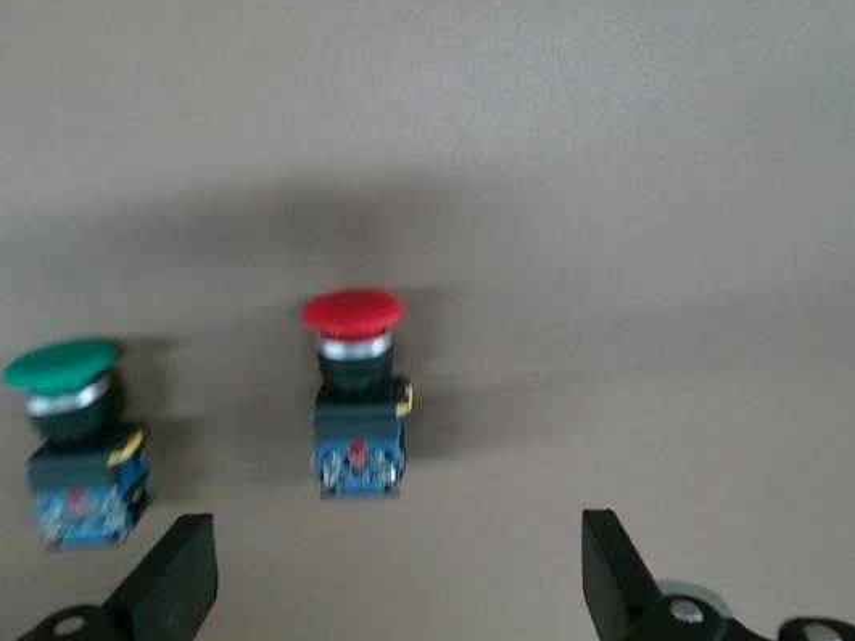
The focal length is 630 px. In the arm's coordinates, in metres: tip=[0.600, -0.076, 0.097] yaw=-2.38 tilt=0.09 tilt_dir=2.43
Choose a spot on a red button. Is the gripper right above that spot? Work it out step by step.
Red button: pixel (355, 392)
Where the gripper would land: (408, 406)
Gap right in the image ~ -0.021 m
Gap up in the image ~ 0.005 m
Image right, in the arm's axes = (cos(yaw), sin(yaw)) = (cos(-2.38), sin(-2.38)) = (-0.724, -0.690)
Image up, in the arm's axes = (-sin(yaw), cos(yaw)) = (0.690, -0.724)
Move = gap right * image right + gap up * image up = -0.021 * (-0.724, -0.690) + 0.005 * (0.690, -0.724) = (0.019, 0.011) m
Goal = tip + move = (0.600, -0.076) + (0.019, 0.011) = (0.619, -0.065) m
Length of the move = sqrt(0.019**2 + 0.011**2) = 0.022 m
Lined up (within 0.02 m)? 0.022 >= 0.02, so no
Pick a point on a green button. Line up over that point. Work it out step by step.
Green button: pixel (74, 432)
Where the gripper would land: (408, 406)
Gap right in the image ~ -0.131 m
Gap up in the image ~ -0.007 m
Image right, in the arm's axes = (cos(yaw), sin(yaw)) = (cos(-2.38), sin(-2.38)) = (-0.724, -0.690)
Image up, in the arm's axes = (-sin(yaw), cos(yaw)) = (0.690, -0.724)
Move = gap right * image right + gap up * image up = -0.131 * (-0.724, -0.690) + (-0.007) * (0.690, -0.724) = (0.090, 0.095) m
Goal = tip + move = (0.600, -0.076) + (0.090, 0.095) = (0.690, 0.019) m
Length of the move = sqrt(0.090**2 + 0.095**2) = 0.131 m
Lined up to begin with (within 0.02 m)? 0.131 >= 0.02, so no
